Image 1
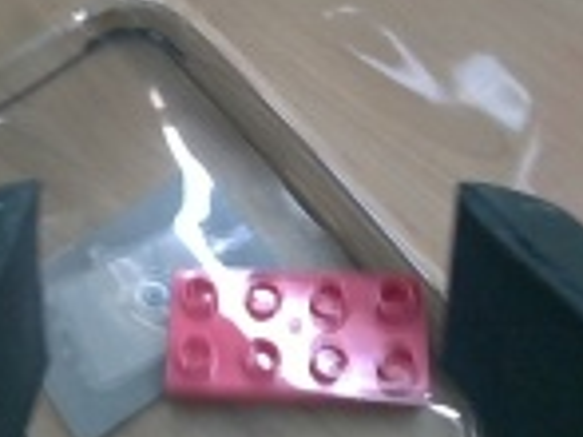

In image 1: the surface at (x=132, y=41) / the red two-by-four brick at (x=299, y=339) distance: 11.7 cm
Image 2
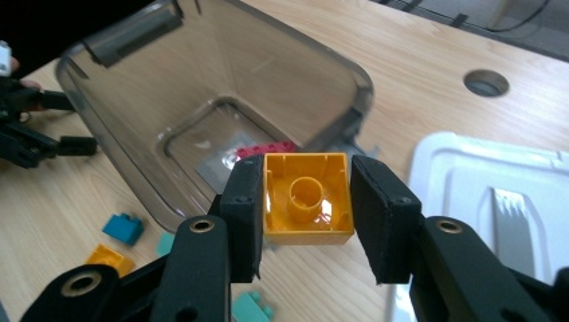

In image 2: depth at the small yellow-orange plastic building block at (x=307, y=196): 10.6 cm
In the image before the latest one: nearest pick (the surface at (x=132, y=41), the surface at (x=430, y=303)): the surface at (x=430, y=303)
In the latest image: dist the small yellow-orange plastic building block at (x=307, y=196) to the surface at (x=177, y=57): 27.9 cm
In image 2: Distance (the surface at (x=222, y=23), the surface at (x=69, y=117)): 26.1 cm
